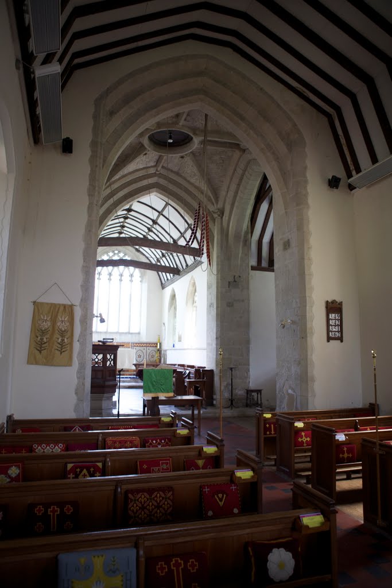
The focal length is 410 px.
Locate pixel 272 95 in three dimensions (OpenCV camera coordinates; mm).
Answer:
(1232, -3201, 6652)

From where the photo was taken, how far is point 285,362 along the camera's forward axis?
255 inches

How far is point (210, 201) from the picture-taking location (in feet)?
33.3

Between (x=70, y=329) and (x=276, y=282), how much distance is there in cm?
341

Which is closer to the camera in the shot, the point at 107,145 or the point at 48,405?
the point at 48,405

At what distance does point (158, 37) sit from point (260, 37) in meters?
1.47

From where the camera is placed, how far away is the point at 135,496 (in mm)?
2305

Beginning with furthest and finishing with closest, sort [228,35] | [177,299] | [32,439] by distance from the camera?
[177,299] > [228,35] > [32,439]

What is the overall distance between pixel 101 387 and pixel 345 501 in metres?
5.93

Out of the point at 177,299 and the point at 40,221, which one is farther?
the point at 177,299

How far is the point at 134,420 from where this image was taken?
4.30 m

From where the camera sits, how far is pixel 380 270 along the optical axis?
6.05 metres

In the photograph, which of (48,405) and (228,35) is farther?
(228,35)

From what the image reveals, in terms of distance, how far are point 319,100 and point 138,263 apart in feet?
28.7

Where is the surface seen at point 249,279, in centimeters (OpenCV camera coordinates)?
(138, -37, 1052)

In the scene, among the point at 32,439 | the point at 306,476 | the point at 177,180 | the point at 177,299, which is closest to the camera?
the point at 32,439

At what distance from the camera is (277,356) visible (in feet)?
22.3

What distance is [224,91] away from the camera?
692cm

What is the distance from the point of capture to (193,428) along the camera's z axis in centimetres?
383

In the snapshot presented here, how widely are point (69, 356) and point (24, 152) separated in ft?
8.51

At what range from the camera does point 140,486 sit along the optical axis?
234 cm

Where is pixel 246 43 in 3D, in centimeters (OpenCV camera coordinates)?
(76, -378, 624)

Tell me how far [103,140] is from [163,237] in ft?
27.8
